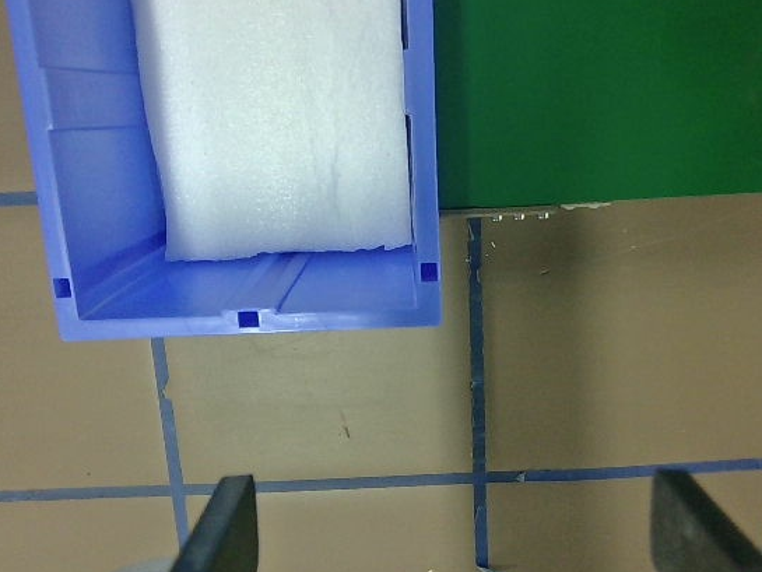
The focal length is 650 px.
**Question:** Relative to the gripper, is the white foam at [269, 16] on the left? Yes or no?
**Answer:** Yes.

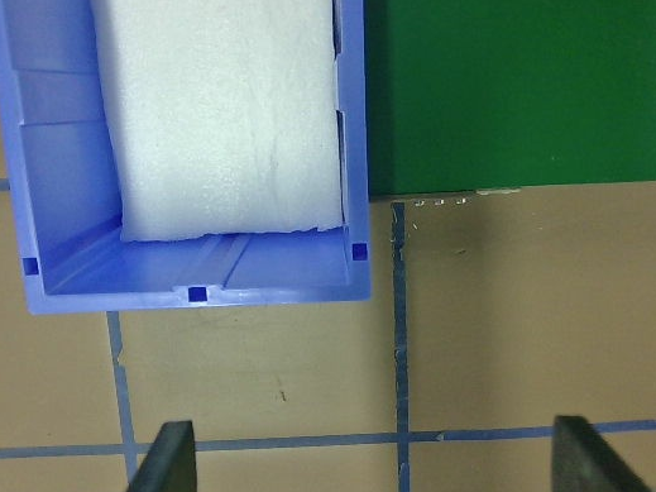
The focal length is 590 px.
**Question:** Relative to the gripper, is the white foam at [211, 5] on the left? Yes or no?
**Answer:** Yes.

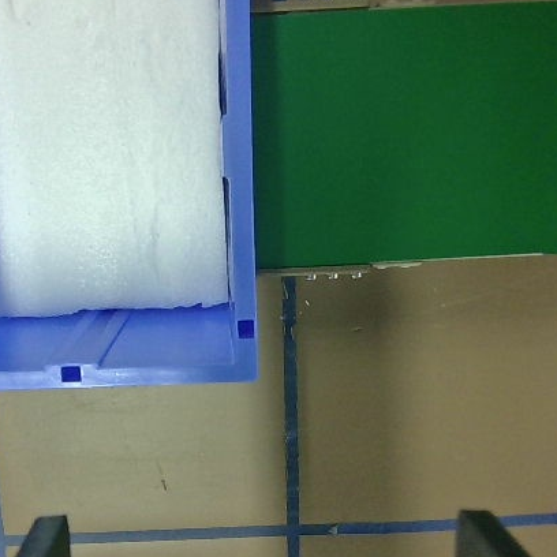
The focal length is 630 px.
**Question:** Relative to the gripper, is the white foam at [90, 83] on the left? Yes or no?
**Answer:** Yes.

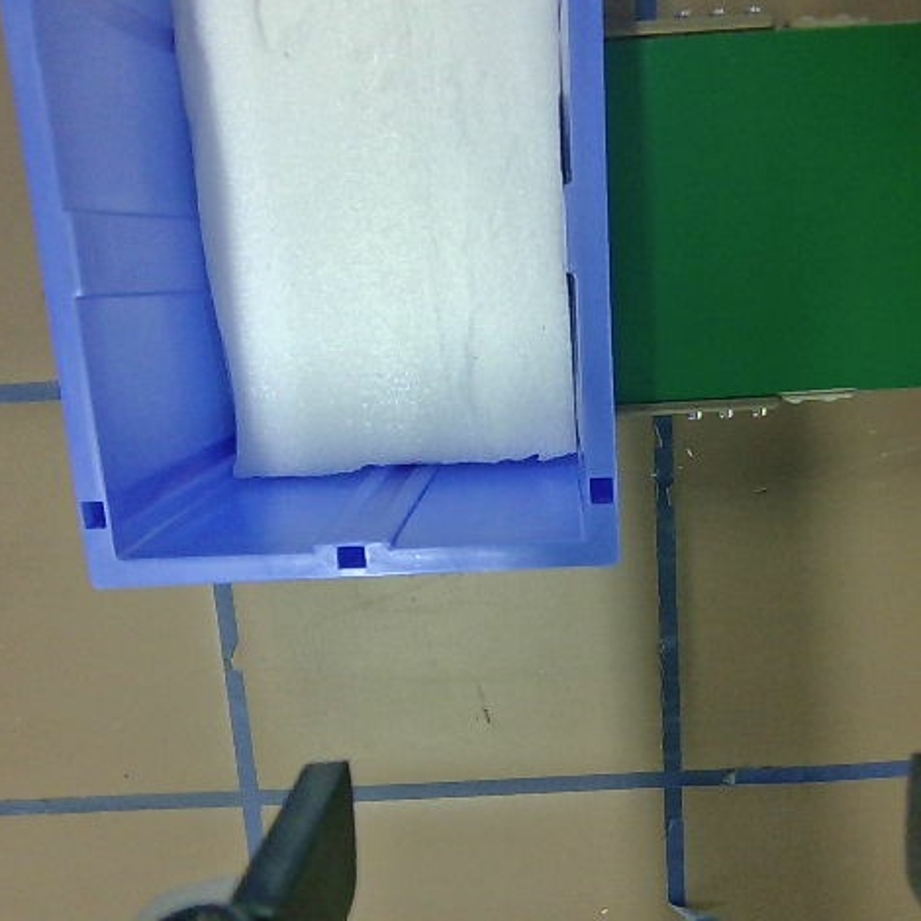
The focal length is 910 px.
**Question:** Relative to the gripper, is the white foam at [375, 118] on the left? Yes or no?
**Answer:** Yes.

